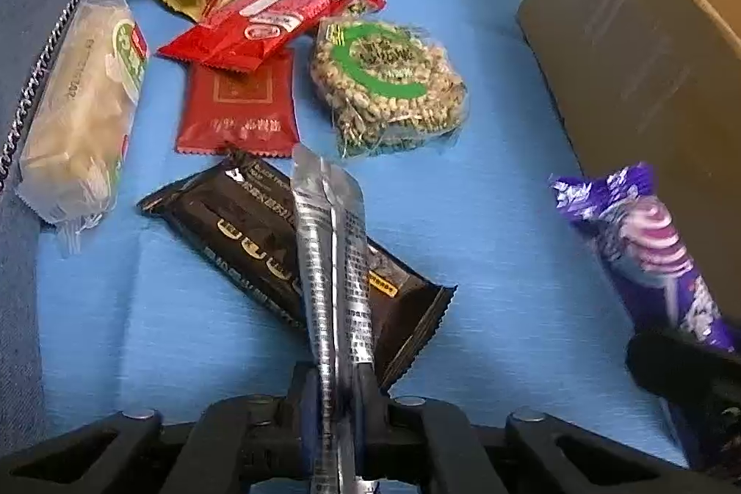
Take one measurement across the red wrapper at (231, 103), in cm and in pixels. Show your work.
Real span ≈ 5.3 cm
Edge pixels: (185, 103), (293, 103)
Span in the image = 293 − 185 = 108 px
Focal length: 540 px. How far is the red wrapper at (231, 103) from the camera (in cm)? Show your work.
Depth = focal length × real span / span in the image = 540 × 5.3 / 108 = 26.5 cm
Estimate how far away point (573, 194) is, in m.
0.14
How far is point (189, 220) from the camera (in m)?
0.20
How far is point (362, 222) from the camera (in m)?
0.17
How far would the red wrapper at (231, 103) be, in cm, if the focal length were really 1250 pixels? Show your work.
Depth = focal length × real span / span in the image = 1250 × 5.3 / 108 = 61.3 cm
